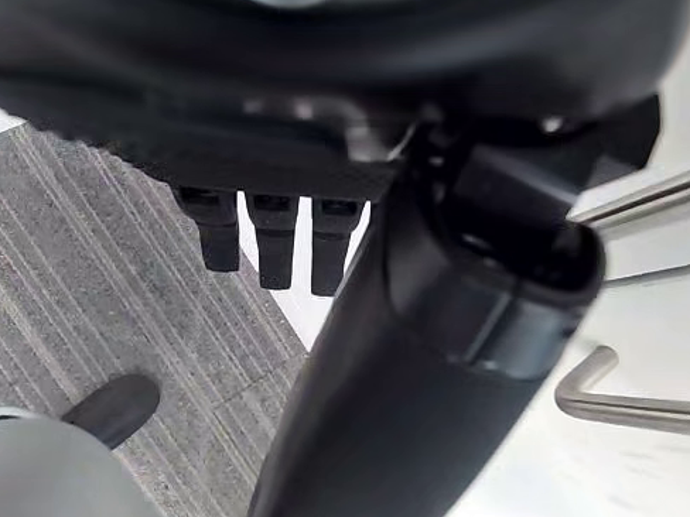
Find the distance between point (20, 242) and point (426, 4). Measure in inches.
26.2 inches or so.

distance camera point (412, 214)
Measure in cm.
Roughly 5.0 centimeters from the viewpoint.

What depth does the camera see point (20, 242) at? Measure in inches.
Point (20, 242) sits about 21.8 inches away.

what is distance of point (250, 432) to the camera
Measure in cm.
Close to 58.2 centimeters.

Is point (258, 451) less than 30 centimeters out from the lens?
No

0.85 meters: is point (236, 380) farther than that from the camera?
No

